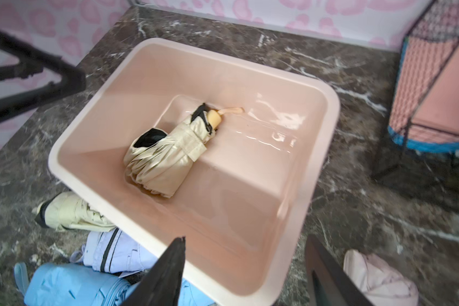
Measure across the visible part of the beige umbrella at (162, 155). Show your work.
Physical span ≈ 15.6 cm
Opposite edges: (139, 184), (206, 105)
Span in pixels = √((206 − 139)² + (184 − 105)²) = 104 px
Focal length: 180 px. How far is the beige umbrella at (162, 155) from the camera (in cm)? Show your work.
Depth = focal length × physical span / span in pixels = 180 × 15.6 / 104 = 27.0 cm
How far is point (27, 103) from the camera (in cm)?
10.6
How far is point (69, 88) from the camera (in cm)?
12.4
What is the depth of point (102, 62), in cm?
51.4
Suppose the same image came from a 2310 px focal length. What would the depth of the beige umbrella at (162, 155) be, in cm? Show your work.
Depth = focal length × physical span / span in pixels = 2310 × 15.6 / 104 = 346.5 cm
